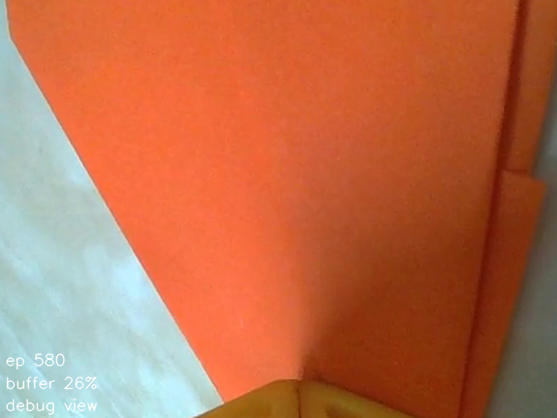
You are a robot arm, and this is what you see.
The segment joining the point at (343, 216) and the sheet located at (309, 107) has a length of 1.5cm.
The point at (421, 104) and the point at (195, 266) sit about 5.4cm from each other.
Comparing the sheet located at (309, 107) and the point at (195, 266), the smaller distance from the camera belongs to the sheet located at (309, 107).
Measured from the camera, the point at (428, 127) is 6.2cm away.
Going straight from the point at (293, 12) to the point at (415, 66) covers 1.8cm.
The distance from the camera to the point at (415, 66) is 6.1cm.
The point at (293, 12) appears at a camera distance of 6.9cm.
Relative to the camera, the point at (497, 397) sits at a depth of 7.0cm.
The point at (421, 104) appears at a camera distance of 6.2cm.
